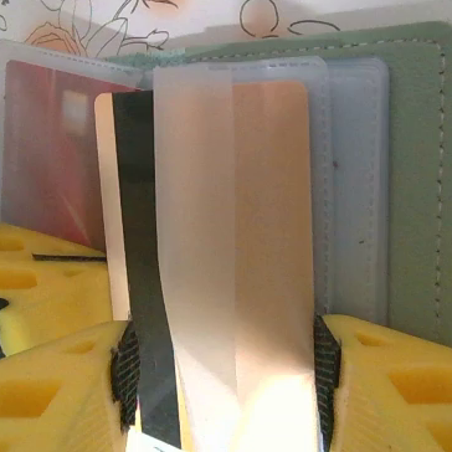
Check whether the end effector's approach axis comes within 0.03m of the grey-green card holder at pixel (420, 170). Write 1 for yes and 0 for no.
0
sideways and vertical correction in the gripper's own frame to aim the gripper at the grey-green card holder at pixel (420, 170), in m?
right by 0.034, then up by 0.034
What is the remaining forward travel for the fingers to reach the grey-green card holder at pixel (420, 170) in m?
0.006
